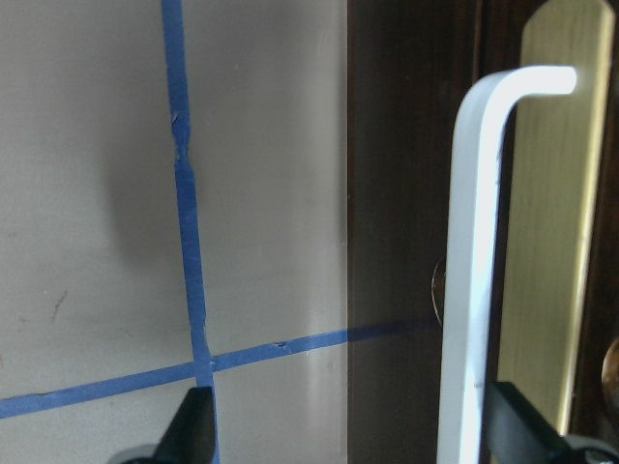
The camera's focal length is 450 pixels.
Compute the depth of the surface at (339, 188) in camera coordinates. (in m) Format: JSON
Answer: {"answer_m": 0.283}
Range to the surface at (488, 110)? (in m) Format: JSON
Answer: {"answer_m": 0.133}
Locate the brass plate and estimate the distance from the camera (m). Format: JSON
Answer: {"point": [550, 193], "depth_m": 0.136}
